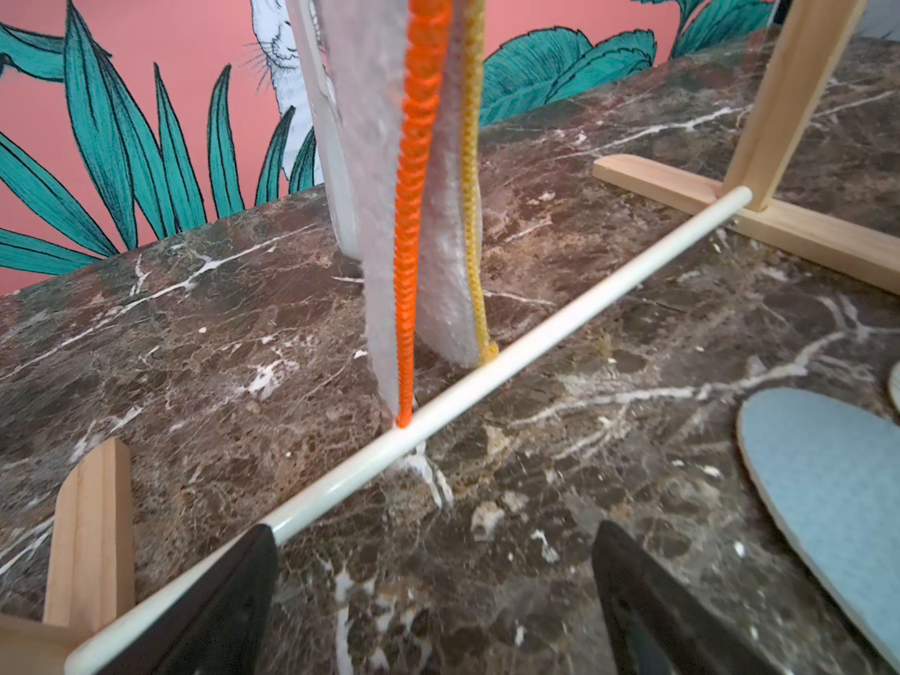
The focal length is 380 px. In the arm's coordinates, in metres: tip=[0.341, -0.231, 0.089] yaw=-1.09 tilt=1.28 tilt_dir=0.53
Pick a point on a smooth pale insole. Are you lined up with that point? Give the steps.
Smooth pale insole: at (873, 502)
Going straight down, the gripper lands at: (462, 615)
Error right in the image ≈ 0.159 m
Error up in the image ≈ 0.026 m
Image right, in the arm's axes = (cos(yaw), sin(yaw)) = (cos(-1.09), sin(-1.09)) = (0.462, -0.887)
Image up, in the arm's axes = (-sin(yaw), cos(yaw)) = (0.887, 0.462)
Move = error right * image right + error up * image up = 0.159 * (0.462, -0.887) + 0.026 * (0.887, 0.462) = (0.097, -0.129) m
Target = tip + move = (0.341, -0.231) + (0.097, -0.129) = (0.438, -0.360) m
Distance to move = sqrt(0.097^2 + (-0.129)^2) = 0.161 m
Lined up (within 0.02 m)? 0.161 >= 0.02, so no
